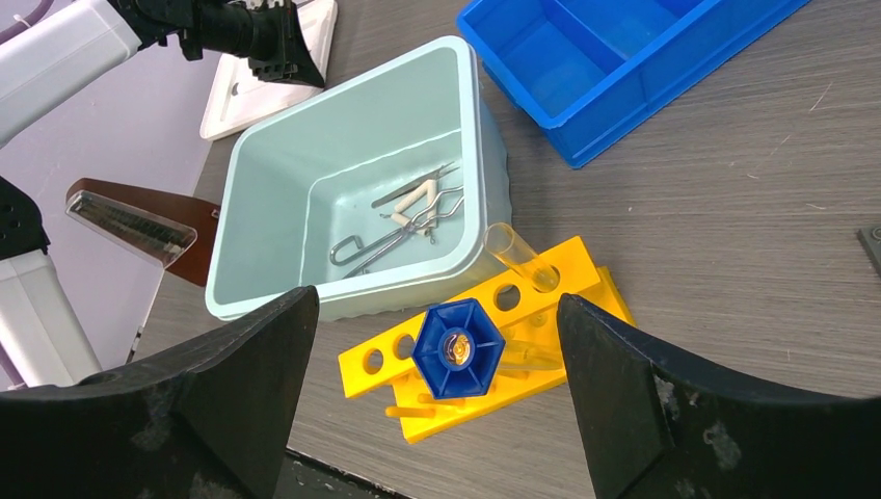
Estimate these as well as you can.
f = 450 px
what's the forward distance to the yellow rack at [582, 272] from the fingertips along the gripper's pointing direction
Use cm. 10.5 centimetres.
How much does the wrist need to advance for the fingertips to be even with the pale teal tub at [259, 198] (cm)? 27.9 centimetres.
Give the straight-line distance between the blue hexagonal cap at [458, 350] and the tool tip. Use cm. 10.5 centimetres.
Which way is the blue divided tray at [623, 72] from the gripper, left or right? Right.
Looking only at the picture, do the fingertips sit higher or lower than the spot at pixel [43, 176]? Lower.
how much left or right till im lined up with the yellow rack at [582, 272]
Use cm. 10.0 centimetres to the right.
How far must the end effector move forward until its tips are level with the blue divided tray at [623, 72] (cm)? 25.4 centimetres.
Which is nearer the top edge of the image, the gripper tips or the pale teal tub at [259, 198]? The pale teal tub at [259, 198].
